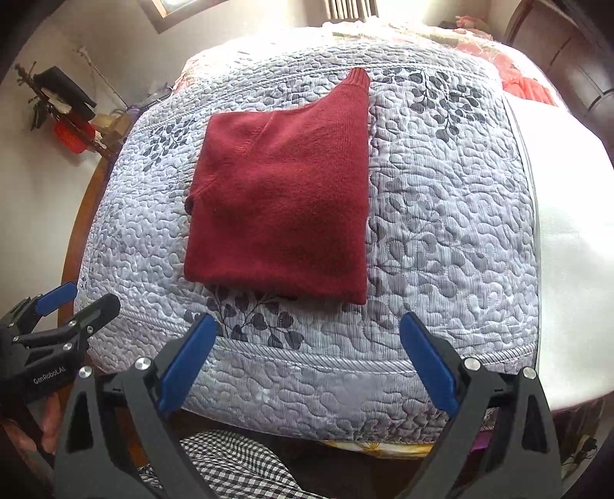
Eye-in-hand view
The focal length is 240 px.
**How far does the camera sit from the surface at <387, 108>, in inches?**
11.7

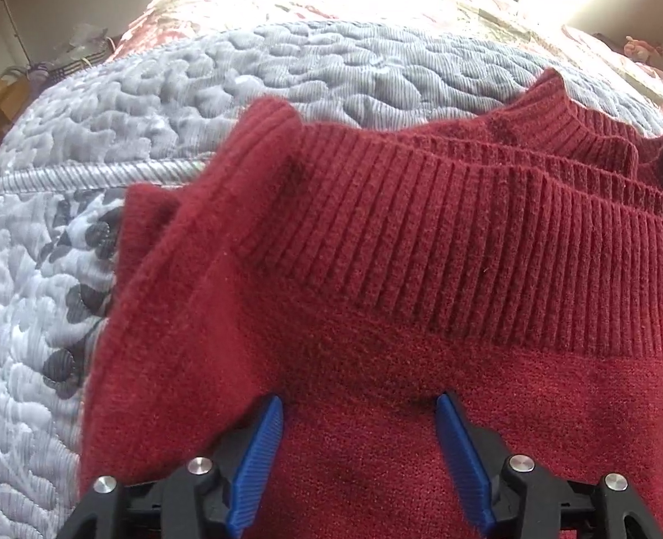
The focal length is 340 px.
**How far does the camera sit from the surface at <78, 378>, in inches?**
4.5

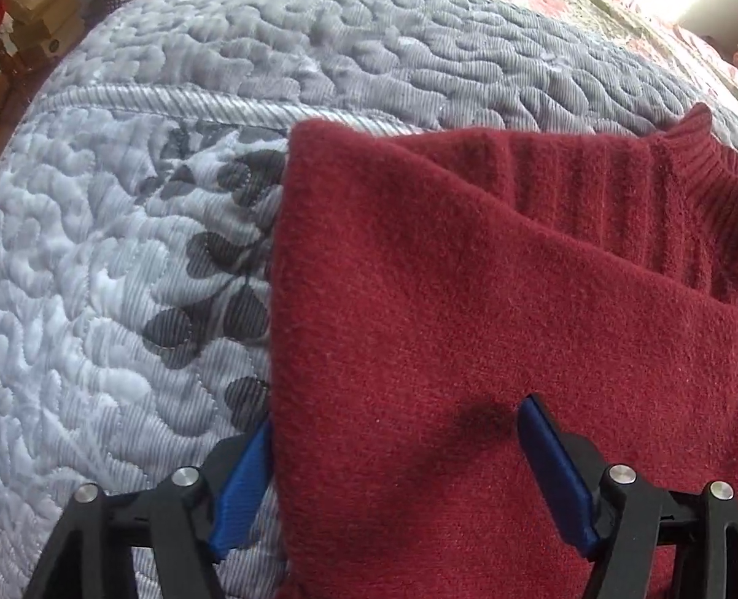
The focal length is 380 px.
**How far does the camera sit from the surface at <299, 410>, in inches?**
4.1

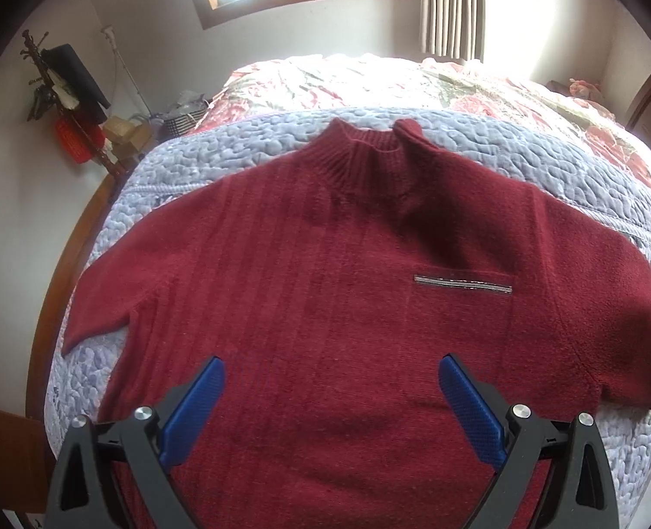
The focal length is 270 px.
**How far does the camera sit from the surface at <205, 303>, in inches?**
8.9

